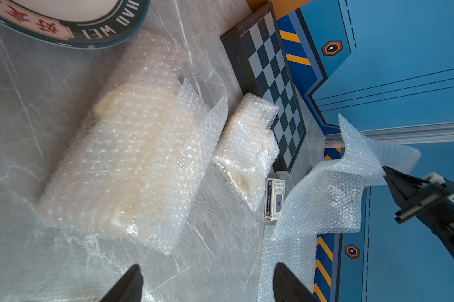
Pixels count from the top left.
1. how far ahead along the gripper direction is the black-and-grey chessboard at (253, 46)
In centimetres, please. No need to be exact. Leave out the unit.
34
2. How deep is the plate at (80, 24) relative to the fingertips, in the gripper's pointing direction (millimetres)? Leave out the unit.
164
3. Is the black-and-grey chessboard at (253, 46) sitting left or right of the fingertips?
right
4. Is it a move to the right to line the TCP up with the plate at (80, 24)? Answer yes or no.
no
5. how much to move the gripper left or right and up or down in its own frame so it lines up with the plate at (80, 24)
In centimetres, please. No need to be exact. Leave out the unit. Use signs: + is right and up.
[-13, 12]
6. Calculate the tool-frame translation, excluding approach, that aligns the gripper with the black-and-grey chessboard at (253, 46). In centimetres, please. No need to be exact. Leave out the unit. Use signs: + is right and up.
[8, 12]
